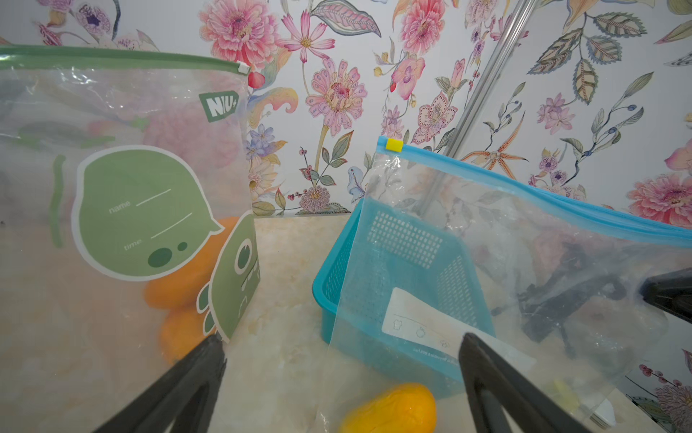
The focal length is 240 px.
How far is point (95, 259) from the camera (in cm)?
15.3
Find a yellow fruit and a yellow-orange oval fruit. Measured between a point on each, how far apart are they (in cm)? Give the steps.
Yellow fruit: at (181, 336), depth: about 25.8 cm
Yellow-orange oval fruit: at (402, 411), depth: about 24.8 cm
Difference across the image: about 24.3 cm
Depth difference = 25.8 - 24.8 = 1.0 cm
Total distance = sqrt(difference across the image^2 + depth difference^2) = sqrt(24.3^2 + 1.0^2) = 24.3 cm
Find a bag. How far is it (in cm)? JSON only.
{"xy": [131, 265], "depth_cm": 17.2}
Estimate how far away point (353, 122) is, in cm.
60.5
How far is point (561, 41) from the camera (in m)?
0.618
